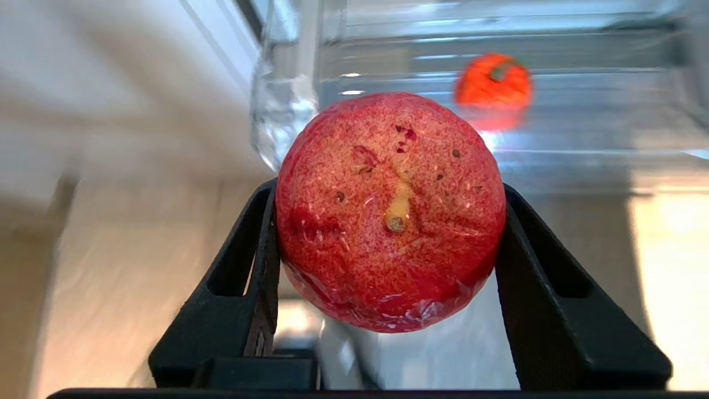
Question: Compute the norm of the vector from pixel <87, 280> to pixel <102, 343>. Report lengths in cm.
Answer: About 23.4 cm.

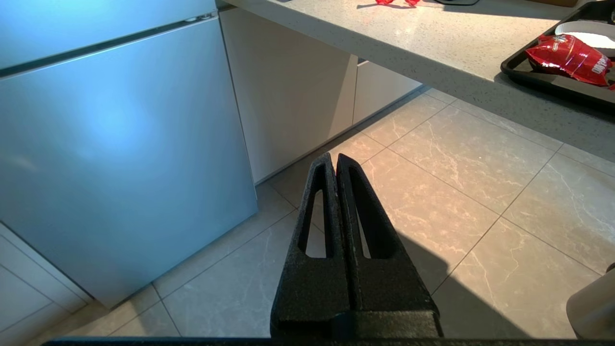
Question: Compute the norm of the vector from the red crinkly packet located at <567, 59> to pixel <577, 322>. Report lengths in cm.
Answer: About 96.6 cm.

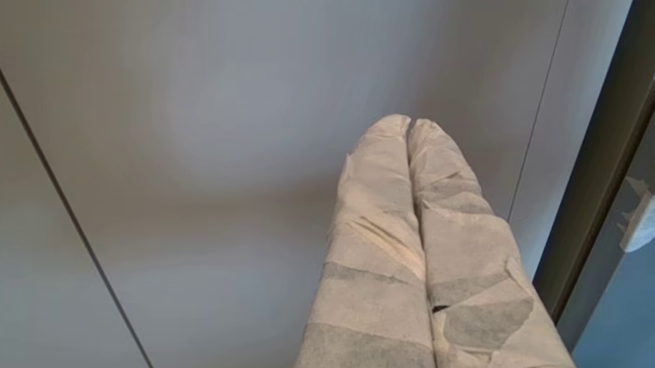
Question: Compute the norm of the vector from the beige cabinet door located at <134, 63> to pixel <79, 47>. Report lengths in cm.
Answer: About 3.9 cm.

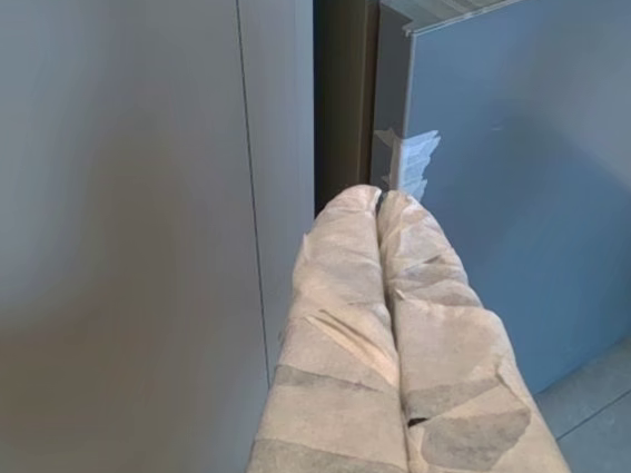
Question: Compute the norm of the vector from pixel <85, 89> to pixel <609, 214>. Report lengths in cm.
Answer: About 67.4 cm.

